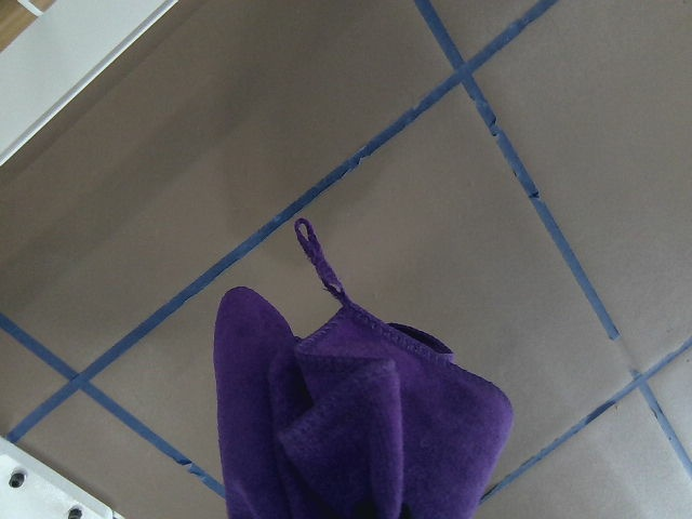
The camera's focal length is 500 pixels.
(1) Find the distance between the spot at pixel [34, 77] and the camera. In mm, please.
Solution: 335
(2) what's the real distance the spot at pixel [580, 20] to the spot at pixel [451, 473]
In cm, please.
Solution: 38
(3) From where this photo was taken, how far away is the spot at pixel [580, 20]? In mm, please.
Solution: 400
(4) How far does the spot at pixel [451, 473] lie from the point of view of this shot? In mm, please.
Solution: 187
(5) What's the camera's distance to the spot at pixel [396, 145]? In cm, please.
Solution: 41
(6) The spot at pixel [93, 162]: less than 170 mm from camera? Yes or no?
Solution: no
